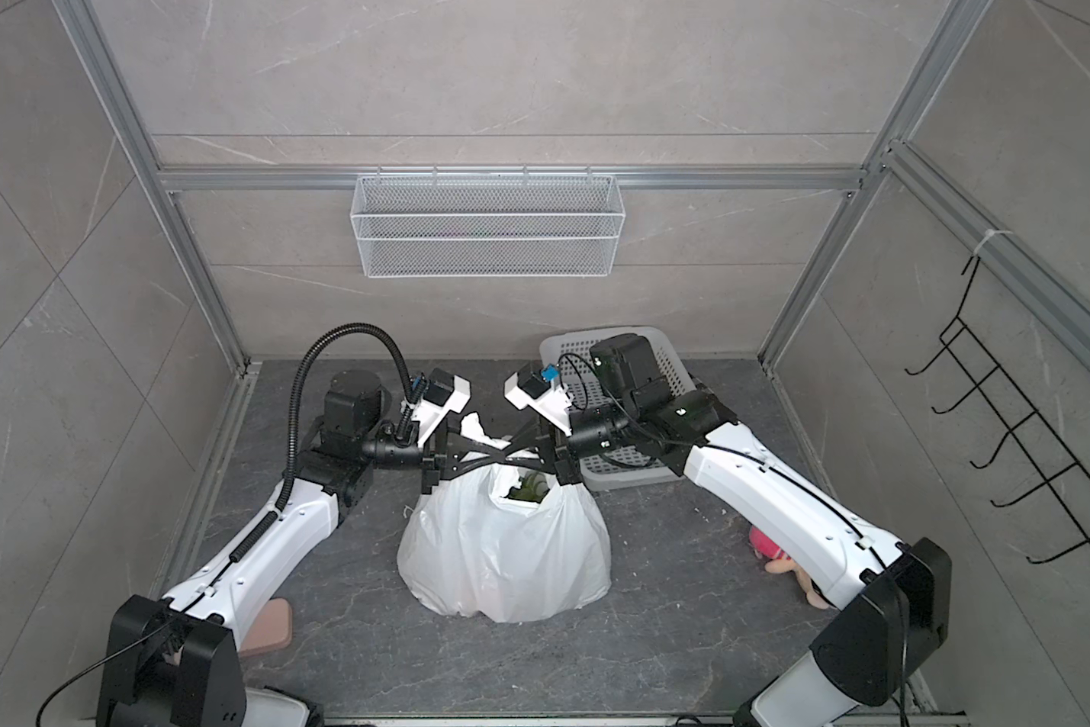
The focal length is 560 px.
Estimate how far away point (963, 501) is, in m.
0.798
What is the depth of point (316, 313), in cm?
116.7
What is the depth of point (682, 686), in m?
0.814
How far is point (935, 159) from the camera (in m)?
0.832
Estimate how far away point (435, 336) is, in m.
1.213
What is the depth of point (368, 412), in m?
0.634
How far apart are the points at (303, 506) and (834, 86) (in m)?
0.968
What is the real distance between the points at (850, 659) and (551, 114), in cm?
80.5
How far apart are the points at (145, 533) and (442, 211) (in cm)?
76.5
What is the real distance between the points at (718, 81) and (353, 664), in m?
1.034
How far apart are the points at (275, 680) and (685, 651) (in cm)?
61.5
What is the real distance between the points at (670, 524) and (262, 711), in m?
0.705
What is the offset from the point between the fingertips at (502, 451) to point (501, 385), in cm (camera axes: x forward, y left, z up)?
-5.5, 0.3, 8.2
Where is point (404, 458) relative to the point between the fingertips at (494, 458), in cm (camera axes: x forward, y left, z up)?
-4.4, 10.9, 0.3
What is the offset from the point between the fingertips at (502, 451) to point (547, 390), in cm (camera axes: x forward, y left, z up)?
-7.6, -4.7, 7.6
